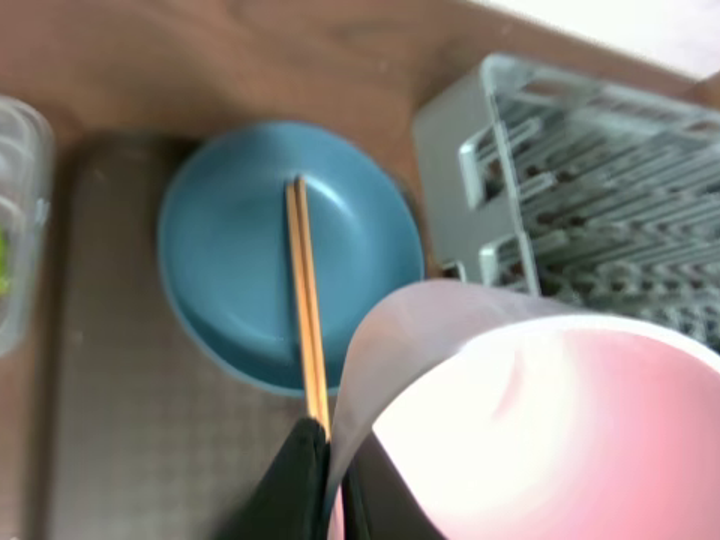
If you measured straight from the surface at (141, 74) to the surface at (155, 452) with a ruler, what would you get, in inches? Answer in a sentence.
Between the surface at (141, 74) and the surface at (155, 452), the distance is 11.1 inches.

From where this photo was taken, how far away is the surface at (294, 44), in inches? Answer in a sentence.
The depth at the surface at (294, 44) is 17.8 inches.

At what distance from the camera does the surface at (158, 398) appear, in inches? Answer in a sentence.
In this image, the depth of the surface at (158, 398) is roughly 12.5 inches.

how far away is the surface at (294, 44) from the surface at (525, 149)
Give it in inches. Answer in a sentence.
The real-world distance between the surface at (525, 149) and the surface at (294, 44) is approximately 10.4 inches.

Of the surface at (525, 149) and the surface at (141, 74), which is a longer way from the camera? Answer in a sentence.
Of the surface at (525, 149) and the surface at (141, 74), the one with the larger depth is the surface at (525, 149).

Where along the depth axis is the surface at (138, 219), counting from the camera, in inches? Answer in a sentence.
The image puts the surface at (138, 219) at a depth of 13.4 inches.

